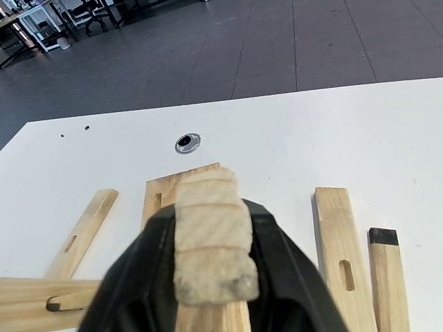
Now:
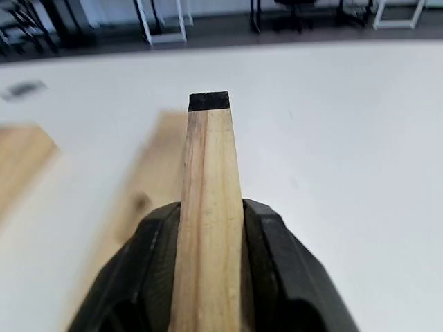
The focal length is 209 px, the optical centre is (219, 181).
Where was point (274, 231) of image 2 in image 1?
on the gripper
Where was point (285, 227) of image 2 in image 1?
on the gripper
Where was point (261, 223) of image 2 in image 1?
on the gripper
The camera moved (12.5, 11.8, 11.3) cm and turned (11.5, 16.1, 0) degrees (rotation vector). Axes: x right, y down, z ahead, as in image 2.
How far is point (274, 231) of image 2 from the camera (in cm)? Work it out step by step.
Same point in image 1: it moves with the camera, so can't triangulate
Estimated depth ≈ 6.7 cm
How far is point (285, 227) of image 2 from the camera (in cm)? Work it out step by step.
Same point in image 1: it moves with the camera, so can't triangulate
Estimated depth ≈ 6.9 cm
